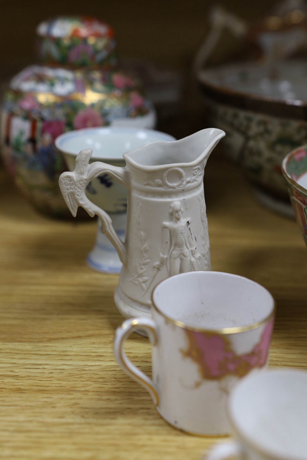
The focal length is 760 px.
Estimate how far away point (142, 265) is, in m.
0.446
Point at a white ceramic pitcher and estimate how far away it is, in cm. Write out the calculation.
Position in the image: (152, 212)
Endpoints: (139, 314), (162, 142)
Apparent size = √((162 − 139)² + (314 − 142)²) = 174 px
Real size ≈ 10.1 cm
Depth = focal length × real size ÷ apparent size = 760 × 10.1 ÷ 174 = 44.1 cm
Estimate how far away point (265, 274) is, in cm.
53.5
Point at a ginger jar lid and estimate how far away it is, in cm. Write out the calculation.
Position in the image: (77, 42)
Endpoints: (37, 37), (115, 47)
Apparent size = √((115 − 37)² + (47 − 37)²) = 79 px
Real size ≈ 5.9 cm
Depth = focal length × real size ÷ apparent size = 760 × 5.9 ÷ 79 = 56.8 cm
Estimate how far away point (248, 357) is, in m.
0.374
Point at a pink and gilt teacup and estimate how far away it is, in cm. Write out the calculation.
Position in the image: (201, 346)
Endpoints: (168, 421), (233, 275)
Apparent size = √((233 − 168)² + (421 − 275)²) = 160 px
Real size ≈ 8.0 cm
Depth = focal length × real size ÷ apparent size = 760 × 8.0 ÷ 160 = 38.0 cm
